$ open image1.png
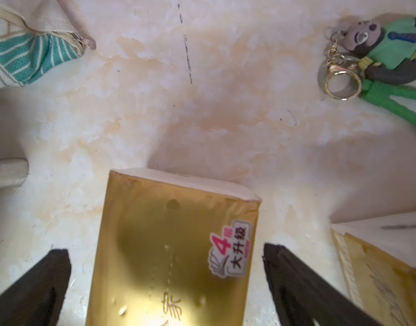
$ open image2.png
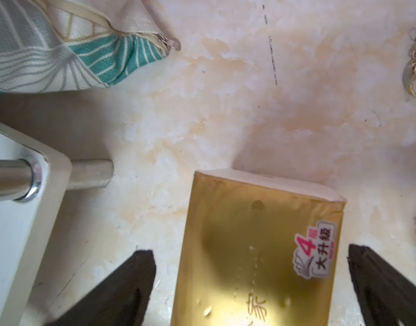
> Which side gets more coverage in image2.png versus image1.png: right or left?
Left.
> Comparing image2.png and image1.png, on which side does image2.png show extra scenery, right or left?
Left.
